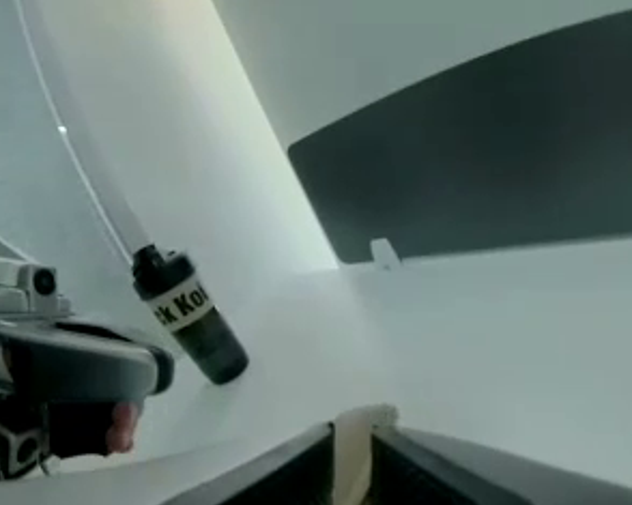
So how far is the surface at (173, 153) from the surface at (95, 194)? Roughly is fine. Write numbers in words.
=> eighteen centimetres
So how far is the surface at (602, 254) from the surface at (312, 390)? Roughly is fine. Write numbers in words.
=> thirty-seven centimetres
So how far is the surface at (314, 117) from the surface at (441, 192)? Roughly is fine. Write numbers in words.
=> forty centimetres
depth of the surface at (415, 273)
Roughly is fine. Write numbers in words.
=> forty-eight centimetres
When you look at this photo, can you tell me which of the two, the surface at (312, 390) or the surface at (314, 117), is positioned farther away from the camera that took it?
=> the surface at (314, 117)
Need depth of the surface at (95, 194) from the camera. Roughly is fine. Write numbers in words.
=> fifty-seven centimetres
